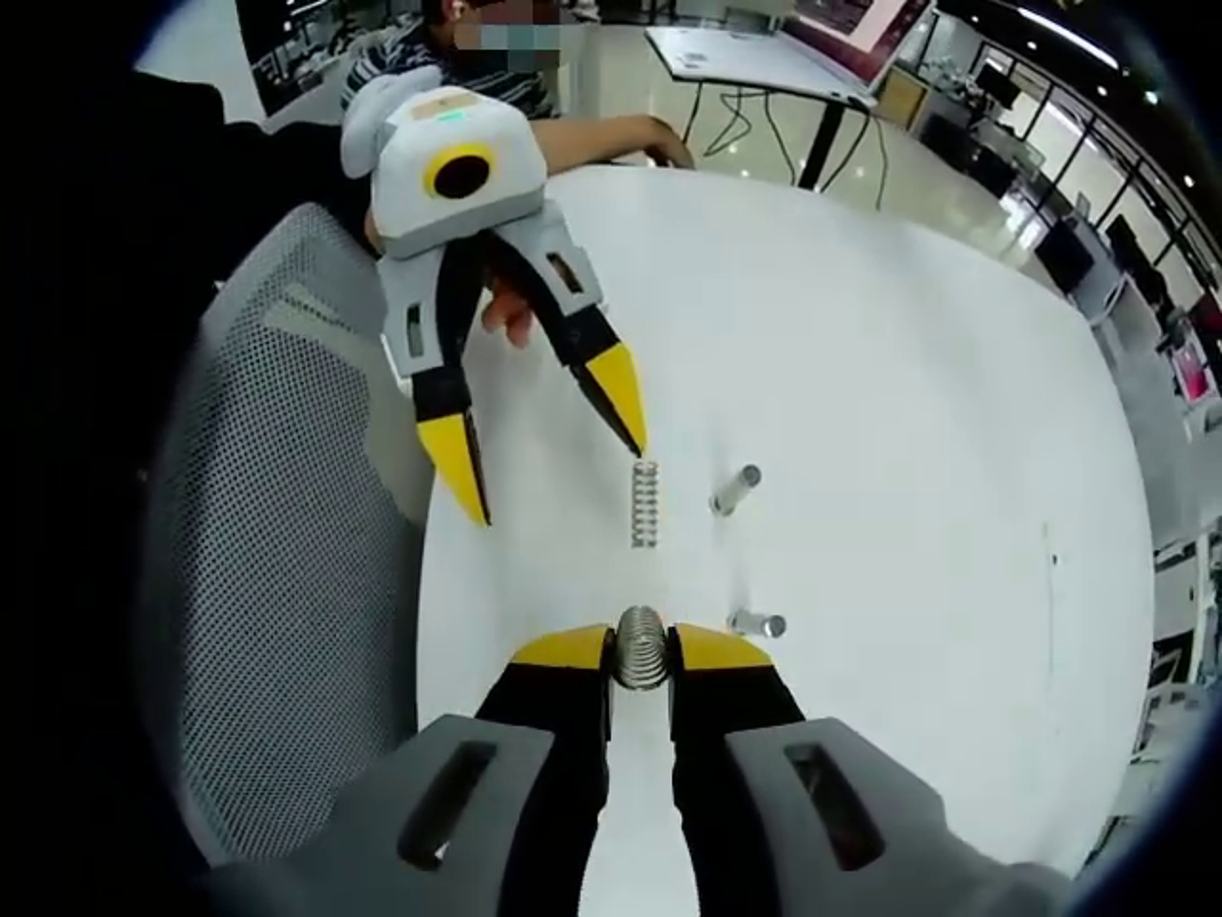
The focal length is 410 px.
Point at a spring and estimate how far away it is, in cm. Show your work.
Position in the image: (642, 469)
Endpoints: (645, 461), (645, 547)
Size in the image = 547 − 461 = 86 px
Physical size ≈ 5.4 cm
Distance from the camera = focal length × physical size ÷ size in the image = 410 × 5.4 ÷ 86 = 25.7 cm
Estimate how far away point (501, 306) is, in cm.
21.0
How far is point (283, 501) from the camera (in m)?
0.169
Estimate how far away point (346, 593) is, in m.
0.203
